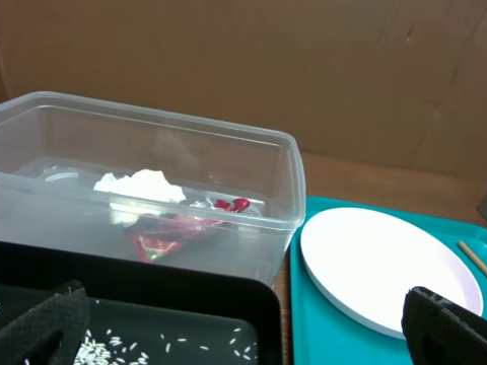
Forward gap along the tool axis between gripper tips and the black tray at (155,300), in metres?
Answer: Around 0.13 metres to go.
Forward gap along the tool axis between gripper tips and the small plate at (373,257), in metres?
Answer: Around 0.23 metres to go.
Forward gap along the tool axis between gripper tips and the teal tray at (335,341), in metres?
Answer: Around 0.12 metres to go.
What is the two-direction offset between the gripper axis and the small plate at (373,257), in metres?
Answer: Move the gripper 0.14 metres right and 0.17 metres down.
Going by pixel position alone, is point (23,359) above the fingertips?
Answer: No.
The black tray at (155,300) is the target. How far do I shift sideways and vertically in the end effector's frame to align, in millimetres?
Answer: Aligning the claw with the black tray at (155,300) in the end effector's frame takes 77 millimetres left and 138 millimetres down.
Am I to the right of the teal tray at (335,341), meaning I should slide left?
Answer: no
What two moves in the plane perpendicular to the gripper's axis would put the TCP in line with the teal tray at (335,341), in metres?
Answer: The sideways and vertical offset from the gripper's axis to the teal tray at (335,341) is 0.08 metres right and 0.17 metres down.
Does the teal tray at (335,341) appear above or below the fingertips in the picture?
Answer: In the picture, the teal tray at (335,341) is below the fingertips.
